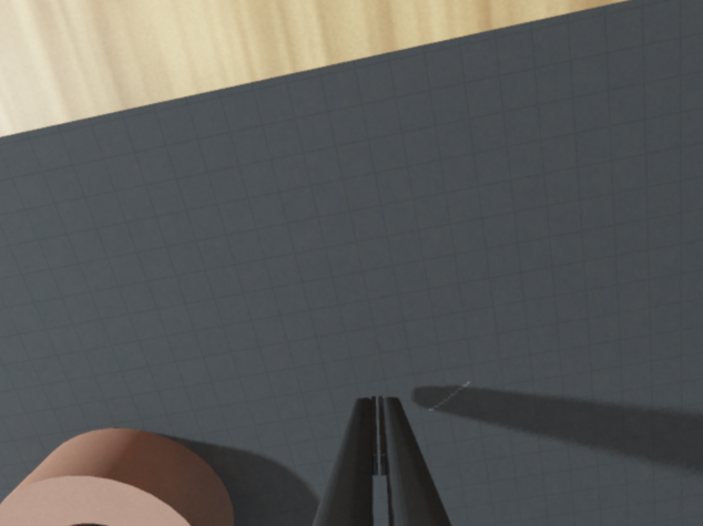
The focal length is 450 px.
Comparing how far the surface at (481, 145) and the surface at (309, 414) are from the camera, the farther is the surface at (309, 414).
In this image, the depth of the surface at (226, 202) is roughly 11.4 cm.
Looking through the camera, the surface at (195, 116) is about 10.9 cm away.
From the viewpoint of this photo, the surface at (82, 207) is 11.7 cm away.
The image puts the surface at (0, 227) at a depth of 12.0 cm.
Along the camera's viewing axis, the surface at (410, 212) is 11.2 cm out.
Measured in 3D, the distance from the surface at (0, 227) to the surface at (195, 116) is 6.0 cm.
